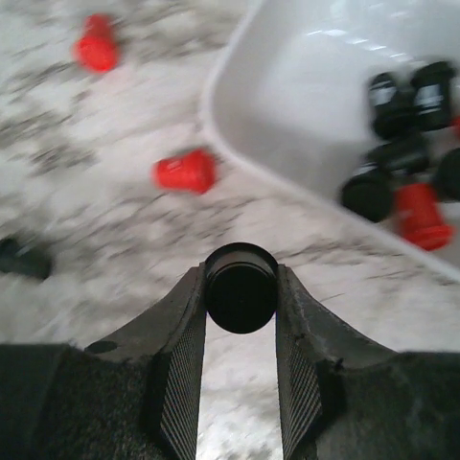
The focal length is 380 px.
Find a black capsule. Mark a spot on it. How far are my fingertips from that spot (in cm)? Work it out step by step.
Where the fingertips would meet: pixel (232, 277), depth: about 14.9 cm
Black capsule: pixel (10, 258), depth: about 30.9 cm
Ahead = object depth - fingertip depth = 30.9 - 14.9 = 16.0 cm
Right of the fingertips: about -19.1 cm
Down from the fingertips: about 0.4 cm
Total distance = sqrt(ahead^2 + right^2 + down^2) = sqrt(16.0^2 + (-19.1)^2 + 0.4^2) = 24.9 cm
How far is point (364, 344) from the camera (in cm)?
7.5
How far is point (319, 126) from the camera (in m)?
0.30
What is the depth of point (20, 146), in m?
0.36
